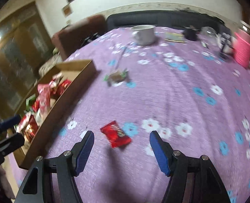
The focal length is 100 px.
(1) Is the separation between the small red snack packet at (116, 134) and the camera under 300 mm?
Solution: Yes.
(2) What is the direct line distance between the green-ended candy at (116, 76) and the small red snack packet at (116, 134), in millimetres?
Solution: ~121 mm.
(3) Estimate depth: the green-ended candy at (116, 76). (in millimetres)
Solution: ~206 mm.
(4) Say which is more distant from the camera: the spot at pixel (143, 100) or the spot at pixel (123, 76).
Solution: The spot at pixel (123, 76).
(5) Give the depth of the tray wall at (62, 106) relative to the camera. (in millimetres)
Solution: ~180 mm.
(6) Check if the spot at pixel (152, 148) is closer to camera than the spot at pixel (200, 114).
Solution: Yes.
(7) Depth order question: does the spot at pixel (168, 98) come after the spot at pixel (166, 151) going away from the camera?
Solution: Yes.
